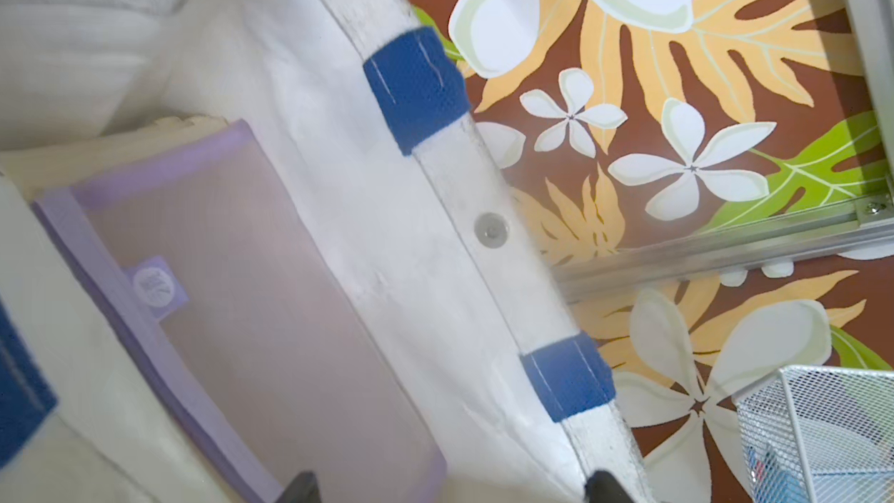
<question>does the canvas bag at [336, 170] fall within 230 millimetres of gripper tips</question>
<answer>Yes</answer>
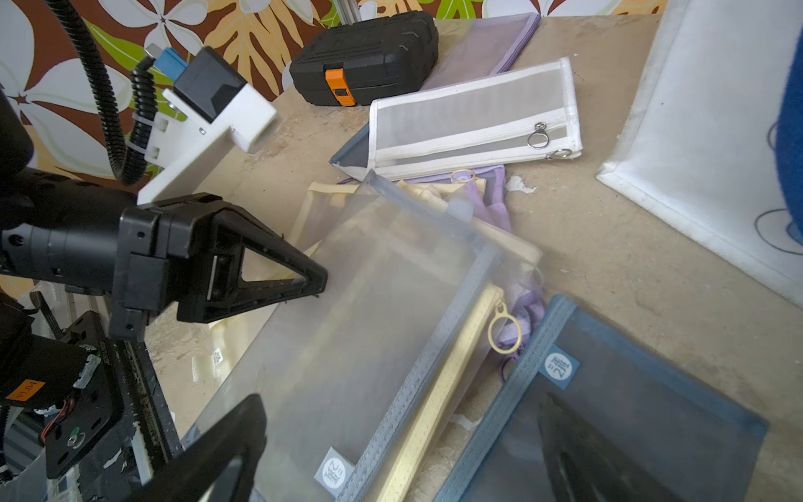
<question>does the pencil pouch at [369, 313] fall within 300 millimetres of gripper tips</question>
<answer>Yes</answer>
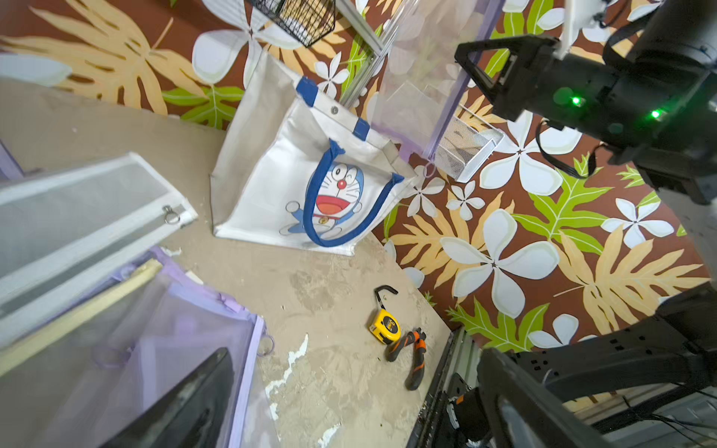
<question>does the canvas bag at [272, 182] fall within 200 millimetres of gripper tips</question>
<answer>No</answer>
